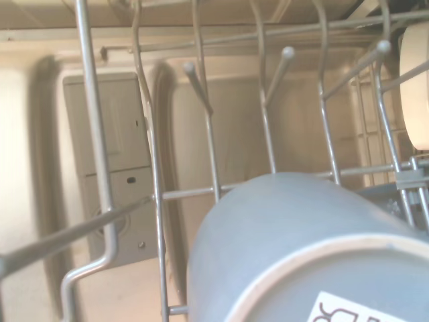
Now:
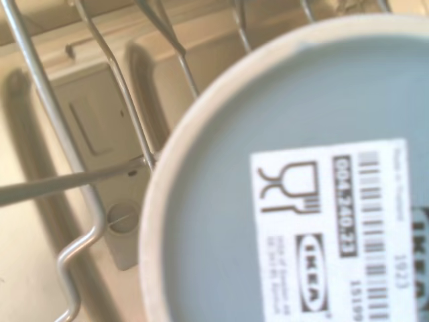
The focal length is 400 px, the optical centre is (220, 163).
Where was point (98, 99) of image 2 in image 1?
[118, 104]
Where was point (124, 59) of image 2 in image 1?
[151, 73]
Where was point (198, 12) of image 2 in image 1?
[229, 50]
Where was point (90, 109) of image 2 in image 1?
[109, 111]
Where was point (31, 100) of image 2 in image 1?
[55, 88]
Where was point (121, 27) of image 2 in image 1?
[157, 45]
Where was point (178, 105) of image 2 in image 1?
[188, 128]
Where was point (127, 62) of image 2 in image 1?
[153, 77]
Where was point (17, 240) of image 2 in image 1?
[3, 215]
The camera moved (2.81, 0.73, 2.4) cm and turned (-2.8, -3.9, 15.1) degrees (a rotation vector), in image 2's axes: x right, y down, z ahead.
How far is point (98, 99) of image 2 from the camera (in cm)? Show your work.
In image 1: (118, 104)
Lens distortion: small
With the camera's turn undone = (118, 104) rotated by (2.8, 3.9, -15.1) degrees = (131, 110)
Shift in x = 131 − 98 = 33 px
Pixels from centre = 131 − 220 = -89 px
Depth = (focal length × move right − pixels from centre × move ahead) ÷ shift = (400 × 2.81 − (-89) × 2.4) ÷ 33 = (1124 − (-213.6)) ÷ 33 = 1337.6 ÷ 33 = 40.5 cm
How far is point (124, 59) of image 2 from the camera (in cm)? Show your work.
In image 1: (151, 73)
Lens distortion: small
With the camera's turn undone = (151, 73) rotated by (2.8, 3.9, -15.1) degrees = (154, 71)
Shift in x = 154 − 124 = 30 px
Pixels from centre = 154 − 220 = -66 px
Depth = (focal length × move right − pixels from centre × move ahead) ÷ shift = (400 × 2.81 − (-66) × 2.4) ÷ 30 = (1124 − (-158.4)) ÷ 30 = 1282.4 ÷ 30 = 42.7 cm
